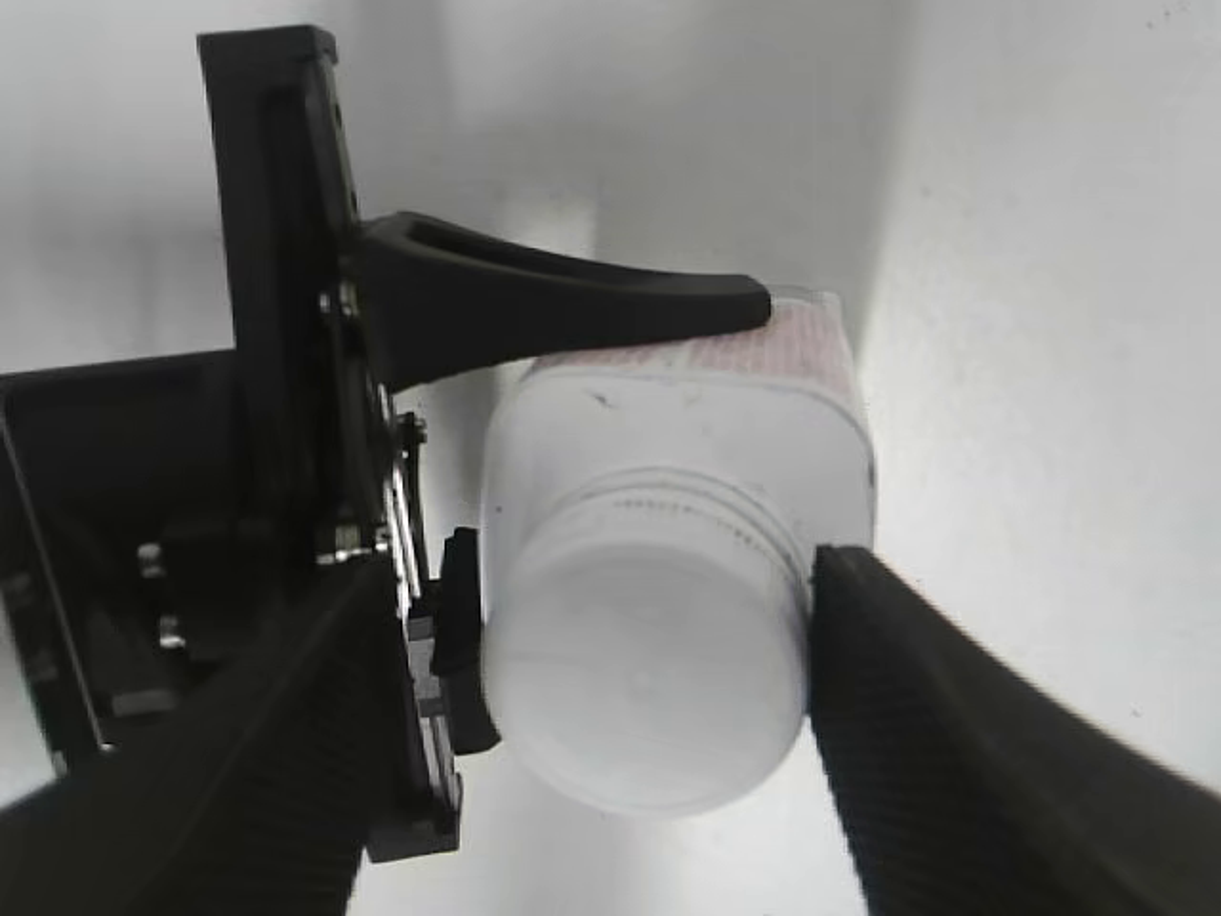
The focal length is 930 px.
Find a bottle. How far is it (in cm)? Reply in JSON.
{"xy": [668, 481], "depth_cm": 11.7}
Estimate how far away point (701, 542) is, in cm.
10.6
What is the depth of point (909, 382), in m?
0.22
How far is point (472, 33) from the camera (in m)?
0.21
